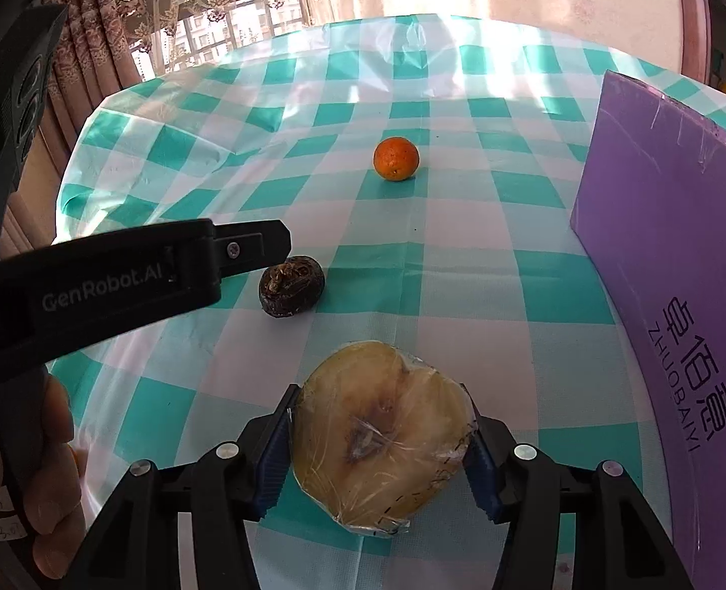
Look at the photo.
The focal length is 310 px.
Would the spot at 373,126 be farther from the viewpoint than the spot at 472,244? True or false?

true

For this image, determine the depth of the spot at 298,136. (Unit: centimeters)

around 38 centimetres

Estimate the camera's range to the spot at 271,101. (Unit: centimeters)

around 43 centimetres

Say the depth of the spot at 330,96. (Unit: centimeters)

around 42 centimetres

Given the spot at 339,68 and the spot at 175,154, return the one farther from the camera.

the spot at 339,68

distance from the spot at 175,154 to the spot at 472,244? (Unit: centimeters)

around 39 centimetres

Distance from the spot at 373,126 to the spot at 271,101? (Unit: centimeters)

around 20 centimetres

